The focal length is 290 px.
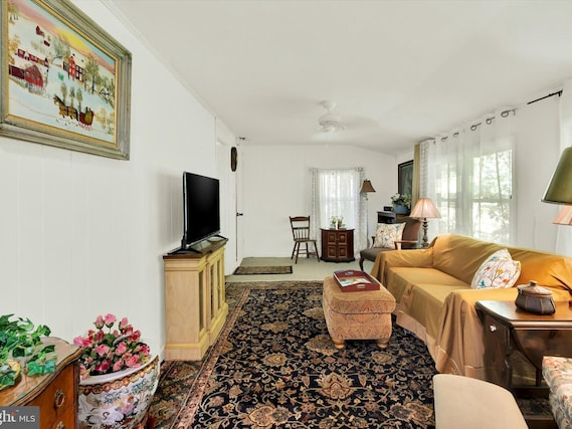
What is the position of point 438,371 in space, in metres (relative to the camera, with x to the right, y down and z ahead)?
(1.11, 1.13, 2.05)

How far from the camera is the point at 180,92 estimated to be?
2740 mm

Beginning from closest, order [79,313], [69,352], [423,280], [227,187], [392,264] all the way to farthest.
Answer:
[69,352], [79,313], [423,280], [392,264], [227,187]

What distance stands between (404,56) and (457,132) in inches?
86.0

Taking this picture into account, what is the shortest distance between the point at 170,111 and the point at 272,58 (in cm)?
99

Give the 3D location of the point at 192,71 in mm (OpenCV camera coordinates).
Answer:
(-833, -1275, 2578)

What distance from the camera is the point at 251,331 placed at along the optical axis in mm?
2845

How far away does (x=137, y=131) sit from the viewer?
6.64 ft

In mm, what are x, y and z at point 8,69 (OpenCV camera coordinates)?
(-1018, -532, 1073)

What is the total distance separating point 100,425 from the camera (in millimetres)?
1148

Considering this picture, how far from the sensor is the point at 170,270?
2.34 metres

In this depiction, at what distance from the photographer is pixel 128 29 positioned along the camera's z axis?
6.16 feet

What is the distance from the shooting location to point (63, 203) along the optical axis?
137 centimetres

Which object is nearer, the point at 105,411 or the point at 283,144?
the point at 105,411

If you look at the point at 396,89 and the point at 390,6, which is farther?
the point at 396,89

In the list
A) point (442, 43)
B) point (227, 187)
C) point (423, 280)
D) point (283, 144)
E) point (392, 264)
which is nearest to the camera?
point (442, 43)

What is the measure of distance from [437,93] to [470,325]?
2303 mm

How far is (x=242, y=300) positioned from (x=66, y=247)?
254cm

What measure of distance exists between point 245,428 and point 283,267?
3836mm

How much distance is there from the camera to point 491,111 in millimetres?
3191

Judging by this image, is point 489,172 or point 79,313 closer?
point 79,313

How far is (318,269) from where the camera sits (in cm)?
529

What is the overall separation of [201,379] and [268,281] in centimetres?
248
